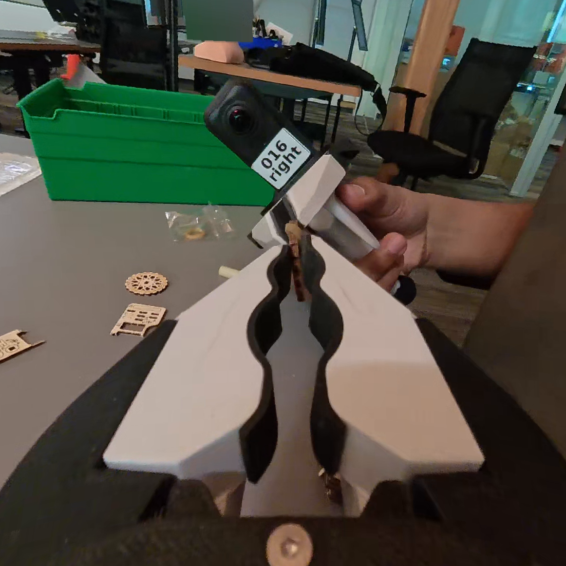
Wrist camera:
From the camera's viewpoint, the farther of the green bin at x=132, y=148 and the spot at pixel x=165, y=384 is the green bin at x=132, y=148.
The z-distance from the camera to the small wooden scrap at x=331, y=487 is 0.193 meters.
The gear at x=146, y=283 sits 0.338 meters from the camera.
From the small bag at x=201, y=224 to the gear at x=146, y=283 it is 0.123 meters.
The estimated depth of the small bag at x=201, y=224 from the camera is 0.439 meters.
In camera coordinates, the spot at pixel x=429, y=479 has a depth of 0.062 meters.
